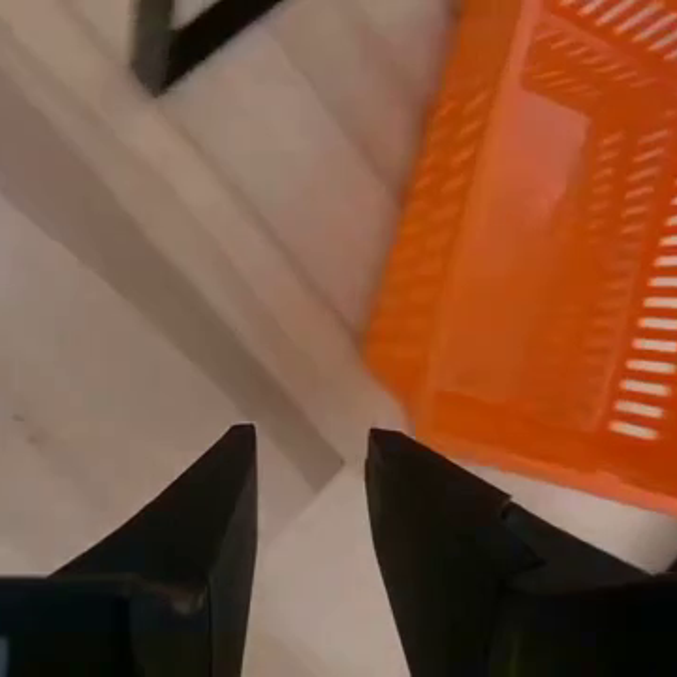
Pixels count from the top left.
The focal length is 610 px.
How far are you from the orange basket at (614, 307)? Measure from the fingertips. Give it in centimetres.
approximately 14.7 cm
